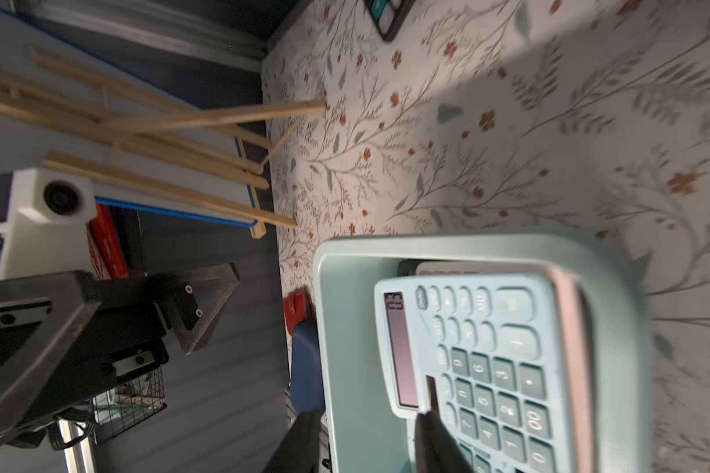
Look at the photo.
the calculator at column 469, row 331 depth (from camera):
21.0 centimetres
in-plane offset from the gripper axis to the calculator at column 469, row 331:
Right: 6.9 centimetres / down: 5.0 centimetres
